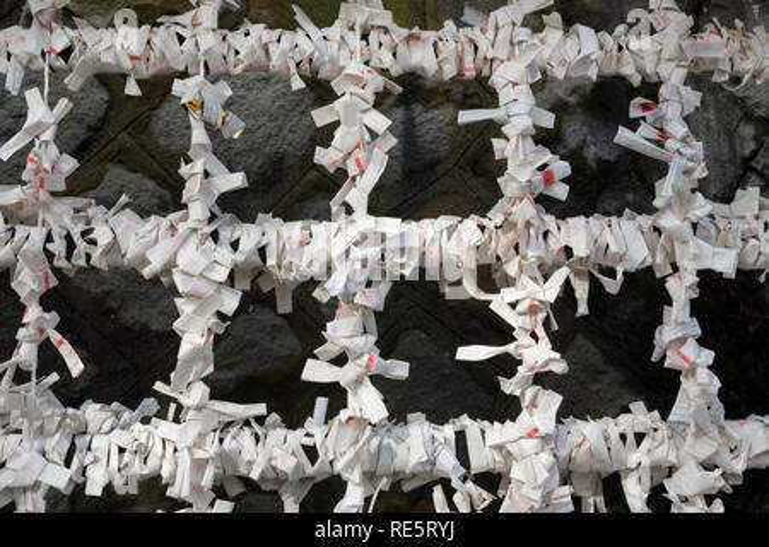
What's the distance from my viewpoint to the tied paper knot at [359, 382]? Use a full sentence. The z-distance from the camera to the tied paper knot at [359, 382] is 98.0 cm.
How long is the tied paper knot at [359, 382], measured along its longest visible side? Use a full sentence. The longest side of the tied paper knot at [359, 382] is approximately 9.0 cm.
